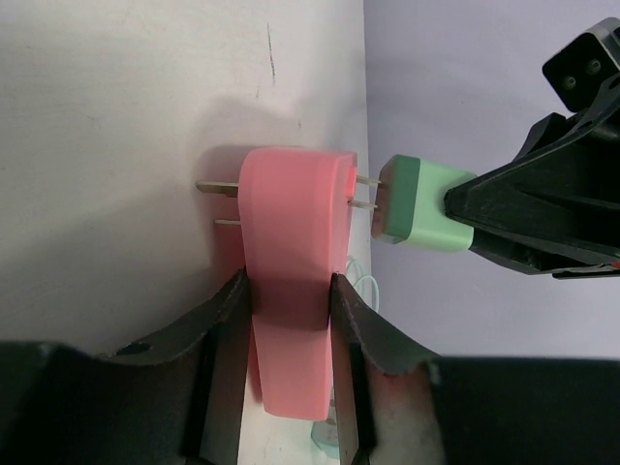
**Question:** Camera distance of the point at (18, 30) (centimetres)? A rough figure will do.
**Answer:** 8 centimetres.

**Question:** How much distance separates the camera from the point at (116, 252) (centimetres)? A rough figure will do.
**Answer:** 10 centimetres.

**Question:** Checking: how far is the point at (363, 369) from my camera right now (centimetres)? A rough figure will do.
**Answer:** 6 centimetres.

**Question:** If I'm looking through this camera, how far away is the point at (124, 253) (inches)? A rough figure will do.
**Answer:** 4 inches.

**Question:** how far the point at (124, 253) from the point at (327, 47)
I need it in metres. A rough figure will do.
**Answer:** 0.24 metres.

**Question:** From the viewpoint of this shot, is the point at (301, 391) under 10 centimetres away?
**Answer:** No.

